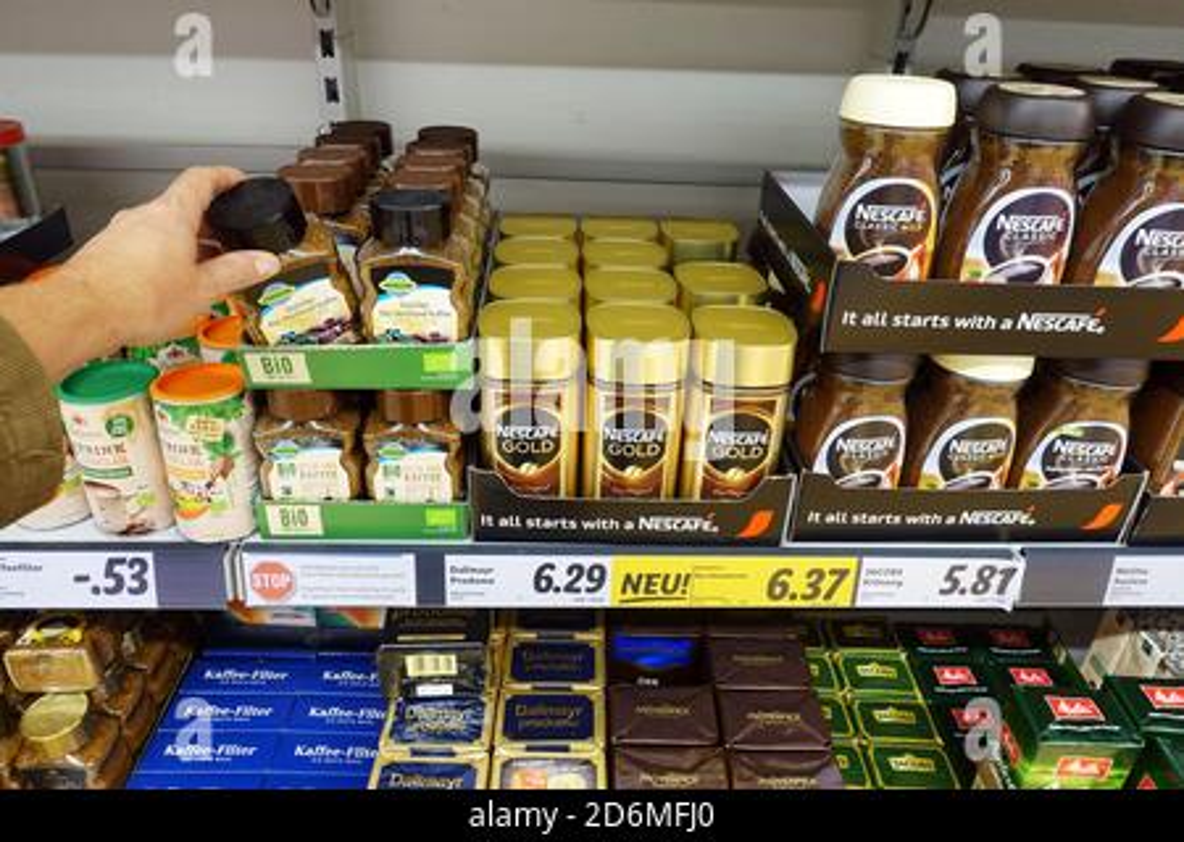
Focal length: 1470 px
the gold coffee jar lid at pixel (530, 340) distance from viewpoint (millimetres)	1055
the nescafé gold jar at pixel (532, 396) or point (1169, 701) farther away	point (1169, 701)
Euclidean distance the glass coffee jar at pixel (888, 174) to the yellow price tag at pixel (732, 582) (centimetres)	32.6
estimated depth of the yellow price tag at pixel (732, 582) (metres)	1.125
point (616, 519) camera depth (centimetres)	110.5
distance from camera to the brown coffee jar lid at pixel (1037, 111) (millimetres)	1020
